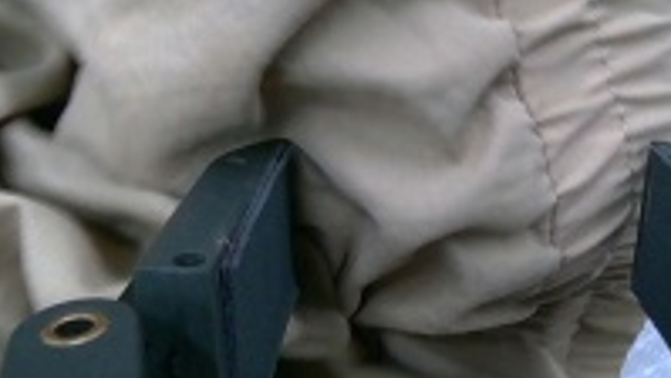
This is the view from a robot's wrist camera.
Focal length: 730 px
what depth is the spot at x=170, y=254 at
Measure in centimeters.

approx. 7.6 cm

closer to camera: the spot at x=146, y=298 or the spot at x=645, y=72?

the spot at x=146, y=298

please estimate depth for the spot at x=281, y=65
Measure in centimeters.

approx. 9.8 cm

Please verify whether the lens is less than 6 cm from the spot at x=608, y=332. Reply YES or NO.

NO

